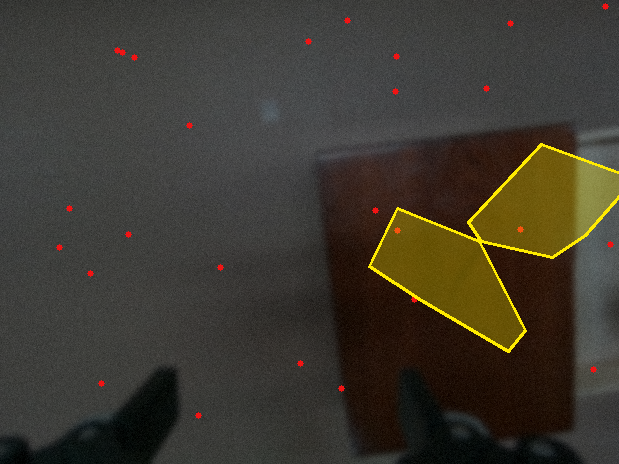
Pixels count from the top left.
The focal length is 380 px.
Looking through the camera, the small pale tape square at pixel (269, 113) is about 22 in away.
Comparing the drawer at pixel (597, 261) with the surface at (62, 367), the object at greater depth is the surface at (62, 367).
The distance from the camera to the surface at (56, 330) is 24 in.
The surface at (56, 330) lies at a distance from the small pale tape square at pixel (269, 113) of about 20 in.
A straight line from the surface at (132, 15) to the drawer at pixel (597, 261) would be 29 in long.
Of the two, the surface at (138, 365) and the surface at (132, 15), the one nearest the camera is the surface at (132, 15).
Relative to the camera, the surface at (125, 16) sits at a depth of 21 in.
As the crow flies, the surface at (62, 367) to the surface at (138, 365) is 5 in.
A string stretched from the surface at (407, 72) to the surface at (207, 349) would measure 21 in.
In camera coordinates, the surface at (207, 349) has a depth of 25 in.
